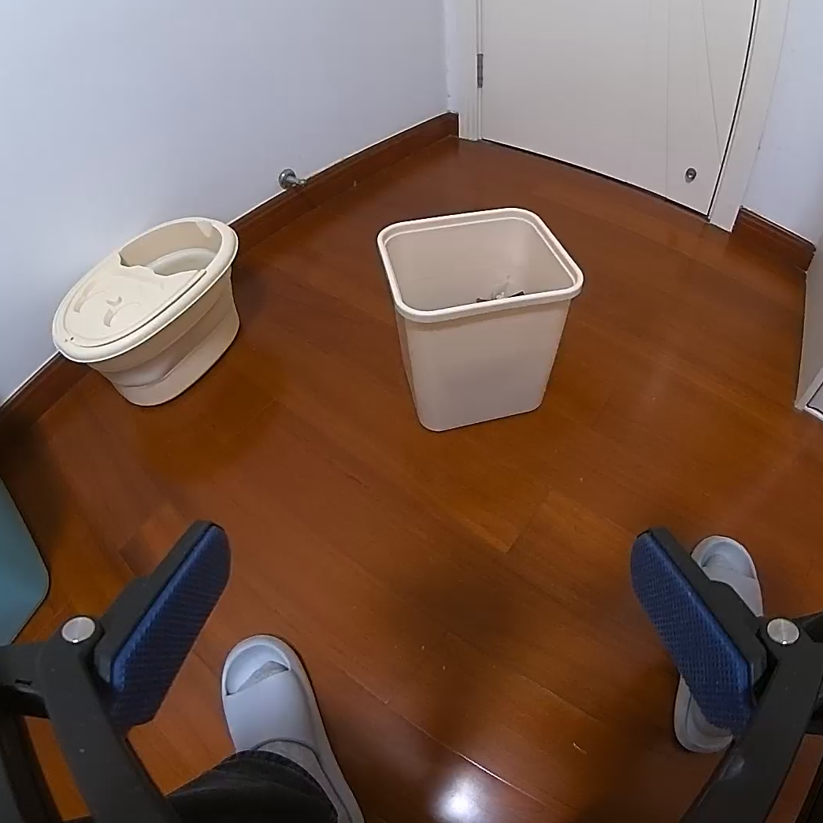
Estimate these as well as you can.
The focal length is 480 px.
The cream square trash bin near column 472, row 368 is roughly 22.8 centimetres across.
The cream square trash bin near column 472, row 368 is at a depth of 63.0 centimetres.
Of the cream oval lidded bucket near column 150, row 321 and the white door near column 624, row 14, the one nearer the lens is the cream oval lidded bucket.
